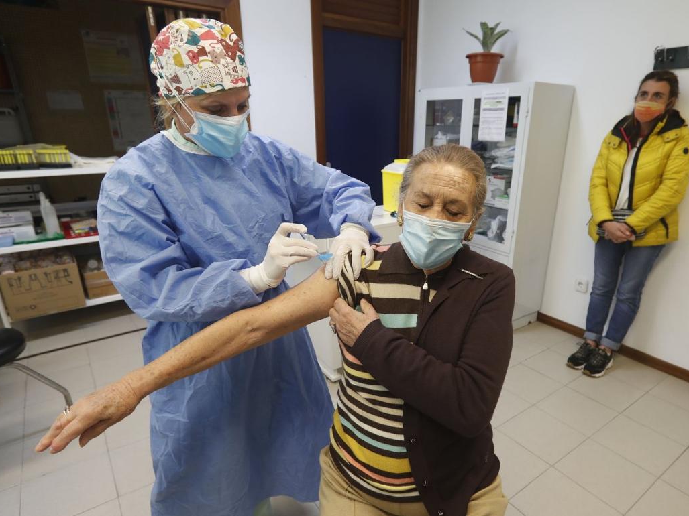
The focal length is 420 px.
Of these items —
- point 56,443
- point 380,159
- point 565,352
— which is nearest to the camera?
point 56,443

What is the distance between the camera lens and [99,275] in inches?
118

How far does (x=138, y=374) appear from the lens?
0.84m

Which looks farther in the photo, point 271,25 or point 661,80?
point 271,25

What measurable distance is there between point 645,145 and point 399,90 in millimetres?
1980

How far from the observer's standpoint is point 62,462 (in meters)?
1.85

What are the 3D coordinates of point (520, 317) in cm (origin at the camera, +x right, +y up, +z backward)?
(120, -41, -281)

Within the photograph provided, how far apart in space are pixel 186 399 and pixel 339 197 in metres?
0.65

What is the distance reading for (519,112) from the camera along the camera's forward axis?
2.38 meters

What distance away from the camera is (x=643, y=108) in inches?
77.5

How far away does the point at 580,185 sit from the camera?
2.51m

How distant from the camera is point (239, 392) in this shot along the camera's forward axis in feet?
3.64

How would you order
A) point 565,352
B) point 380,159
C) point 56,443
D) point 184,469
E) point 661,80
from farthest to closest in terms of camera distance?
point 380,159 > point 565,352 > point 661,80 > point 184,469 > point 56,443

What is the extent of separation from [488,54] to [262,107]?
1483mm

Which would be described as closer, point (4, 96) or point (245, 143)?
point (245, 143)

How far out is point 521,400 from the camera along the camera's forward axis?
6.94ft

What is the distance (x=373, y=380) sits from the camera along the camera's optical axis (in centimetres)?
87

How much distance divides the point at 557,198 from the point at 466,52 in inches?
49.9

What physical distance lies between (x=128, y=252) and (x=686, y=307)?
2.62m

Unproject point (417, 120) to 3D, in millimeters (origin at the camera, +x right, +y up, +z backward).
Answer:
(540, 1010, -3060)

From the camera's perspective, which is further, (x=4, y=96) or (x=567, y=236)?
(x=4, y=96)

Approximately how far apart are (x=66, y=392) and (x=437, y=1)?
3463 millimetres

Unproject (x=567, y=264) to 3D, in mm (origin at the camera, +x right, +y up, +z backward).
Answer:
(1458, -41, -2674)
